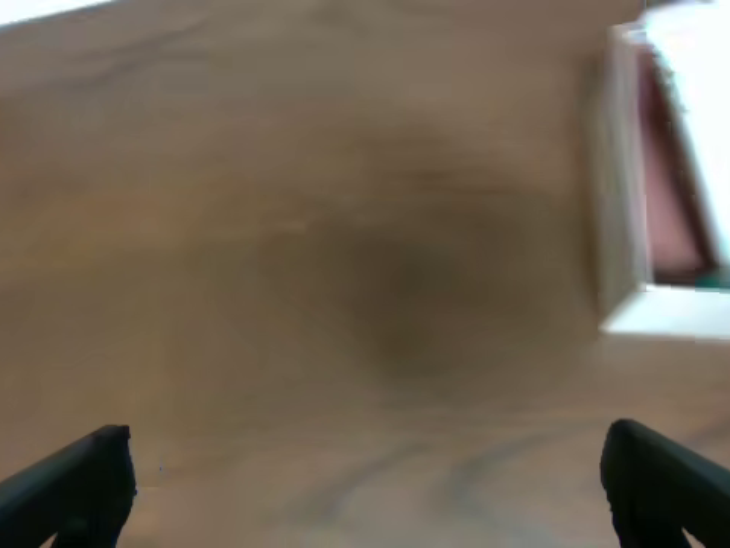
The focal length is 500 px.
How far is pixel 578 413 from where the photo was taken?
339 millimetres

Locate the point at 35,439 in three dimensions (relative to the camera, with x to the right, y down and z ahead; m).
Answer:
(-0.268, 0.135, 0.394)

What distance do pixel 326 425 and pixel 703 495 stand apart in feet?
1.029

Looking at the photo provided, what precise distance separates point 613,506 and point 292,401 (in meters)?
0.302

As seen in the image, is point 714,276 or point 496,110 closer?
point 714,276

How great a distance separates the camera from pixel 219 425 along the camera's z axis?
1.229 feet

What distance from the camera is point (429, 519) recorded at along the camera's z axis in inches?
12.98

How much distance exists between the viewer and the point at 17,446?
39.5 centimetres

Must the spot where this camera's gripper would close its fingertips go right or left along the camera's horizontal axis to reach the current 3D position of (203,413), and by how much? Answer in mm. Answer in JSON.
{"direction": "left", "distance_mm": 123}

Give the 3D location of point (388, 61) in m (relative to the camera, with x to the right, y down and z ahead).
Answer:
(0.023, -0.204, 0.476)

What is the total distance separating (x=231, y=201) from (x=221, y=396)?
0.173 metres

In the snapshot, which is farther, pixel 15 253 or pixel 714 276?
pixel 15 253

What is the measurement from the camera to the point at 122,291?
0.431 meters

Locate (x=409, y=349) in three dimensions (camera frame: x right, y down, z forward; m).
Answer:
(0.034, 0.057, 0.372)

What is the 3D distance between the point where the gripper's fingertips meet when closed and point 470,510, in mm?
273

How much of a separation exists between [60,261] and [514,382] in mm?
414

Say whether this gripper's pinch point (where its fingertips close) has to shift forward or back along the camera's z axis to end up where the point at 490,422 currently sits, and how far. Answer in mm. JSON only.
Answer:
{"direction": "forward", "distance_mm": 250}

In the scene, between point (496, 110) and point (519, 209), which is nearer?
point (519, 209)

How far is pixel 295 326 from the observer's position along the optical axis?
1.289ft

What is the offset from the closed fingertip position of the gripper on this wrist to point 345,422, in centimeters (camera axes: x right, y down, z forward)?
(-1.2, 7.5, 26.6)

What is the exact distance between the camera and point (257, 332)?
396 millimetres

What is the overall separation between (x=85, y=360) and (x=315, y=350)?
20.1 centimetres

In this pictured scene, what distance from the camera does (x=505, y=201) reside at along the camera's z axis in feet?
1.322

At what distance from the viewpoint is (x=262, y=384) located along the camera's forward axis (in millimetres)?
381

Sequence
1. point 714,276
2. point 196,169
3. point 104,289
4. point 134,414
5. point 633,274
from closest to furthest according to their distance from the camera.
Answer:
point 633,274 → point 714,276 → point 134,414 → point 104,289 → point 196,169

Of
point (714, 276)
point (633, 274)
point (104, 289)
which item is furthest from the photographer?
point (104, 289)

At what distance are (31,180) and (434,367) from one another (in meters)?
0.446
